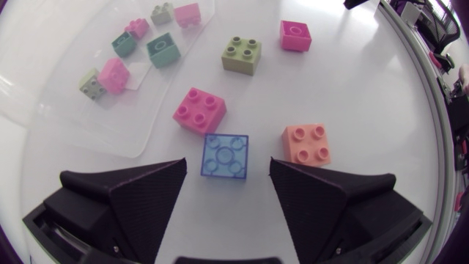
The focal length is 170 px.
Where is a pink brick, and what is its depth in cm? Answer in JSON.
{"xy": [201, 111], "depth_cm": 12.7}
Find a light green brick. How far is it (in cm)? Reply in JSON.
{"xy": [91, 88], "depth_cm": 15.6}
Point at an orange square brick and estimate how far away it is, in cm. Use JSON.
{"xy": [303, 138], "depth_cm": 10.5}
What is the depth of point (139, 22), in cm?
19.8
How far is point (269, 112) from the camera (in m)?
0.140
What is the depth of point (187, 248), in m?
0.102
